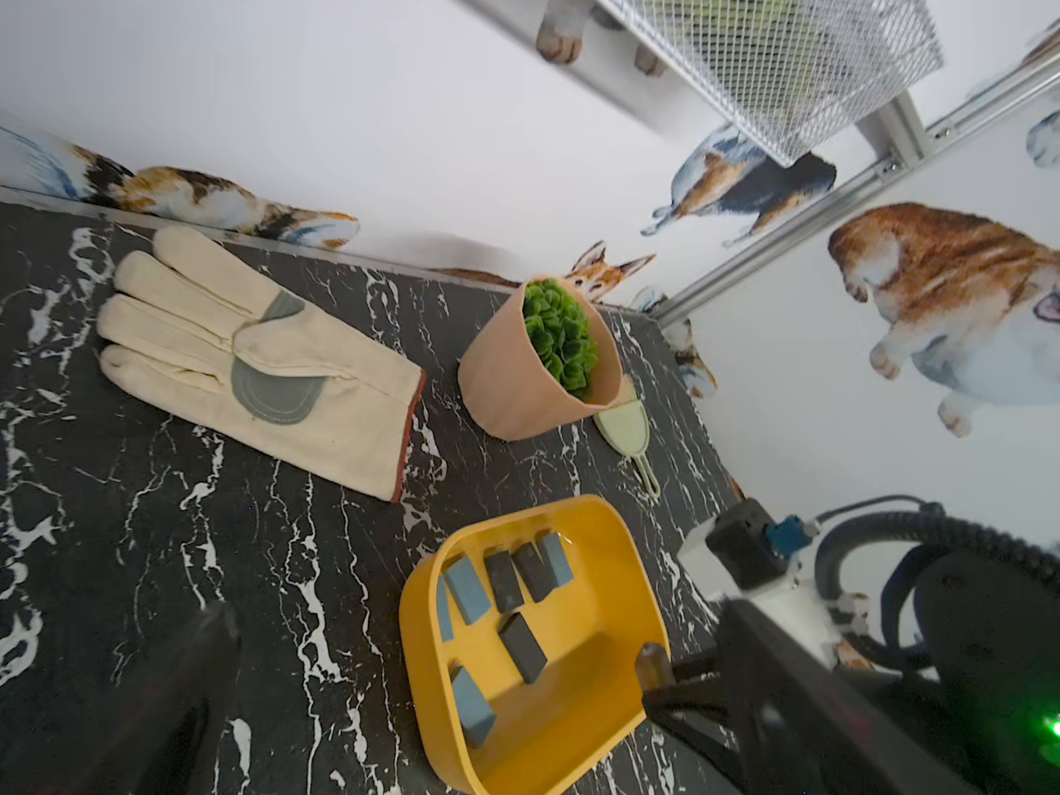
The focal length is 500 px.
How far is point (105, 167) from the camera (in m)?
0.374
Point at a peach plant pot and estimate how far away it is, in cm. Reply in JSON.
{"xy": [521, 404], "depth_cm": 45.0}
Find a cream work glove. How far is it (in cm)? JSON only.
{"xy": [233, 354], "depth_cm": 37.6}
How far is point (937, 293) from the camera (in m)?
0.681
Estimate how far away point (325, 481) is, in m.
0.387
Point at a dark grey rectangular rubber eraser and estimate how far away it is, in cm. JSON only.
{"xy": [516, 636], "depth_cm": 41.3}
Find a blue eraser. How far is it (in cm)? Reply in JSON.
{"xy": [476, 714], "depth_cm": 36.4}
